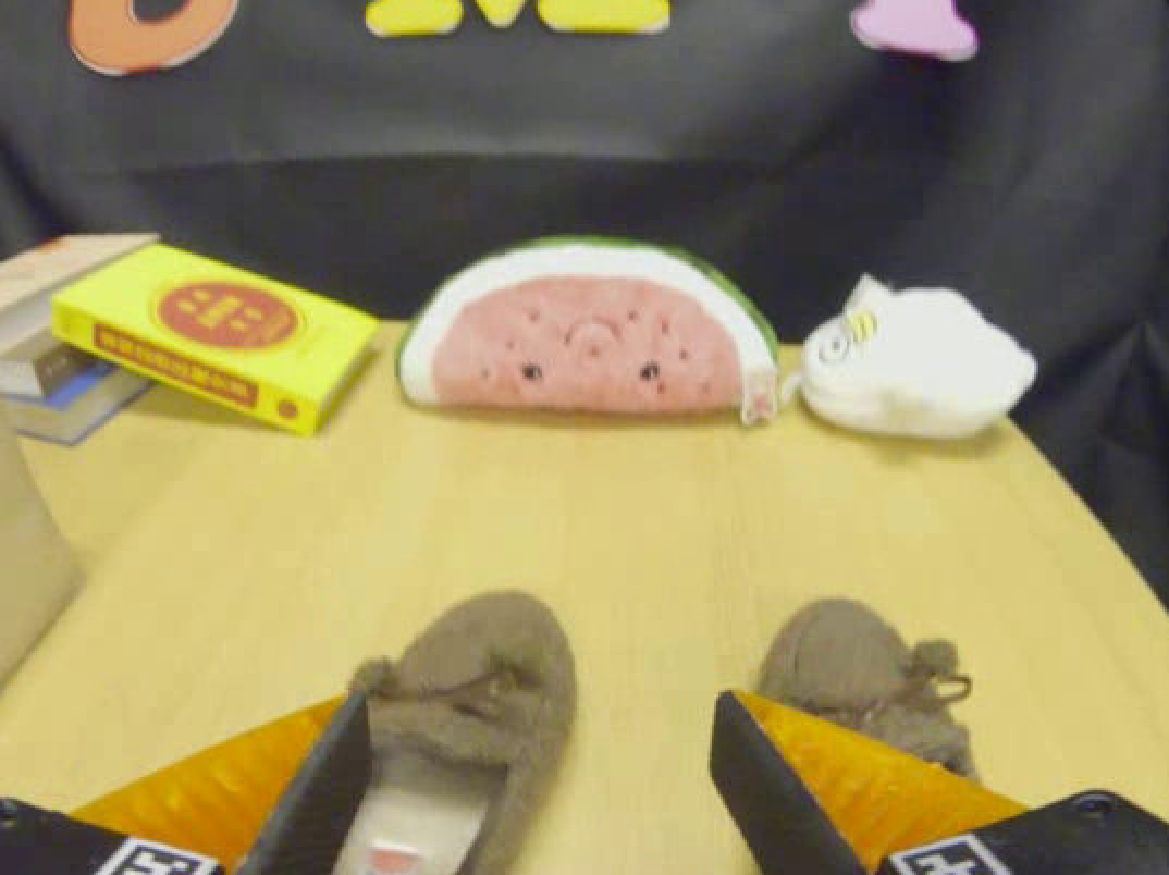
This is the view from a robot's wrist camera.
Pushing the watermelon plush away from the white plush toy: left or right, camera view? left
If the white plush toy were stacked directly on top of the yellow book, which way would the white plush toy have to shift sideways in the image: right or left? left
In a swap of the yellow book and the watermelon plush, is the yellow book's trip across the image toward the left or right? right
